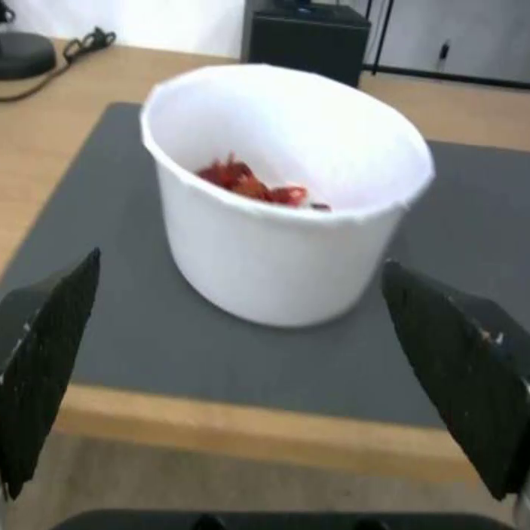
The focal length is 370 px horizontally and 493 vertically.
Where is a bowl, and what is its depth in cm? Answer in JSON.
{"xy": [287, 189], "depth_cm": 39.1}
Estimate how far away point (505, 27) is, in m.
2.995
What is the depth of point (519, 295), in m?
0.330
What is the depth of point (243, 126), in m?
0.396
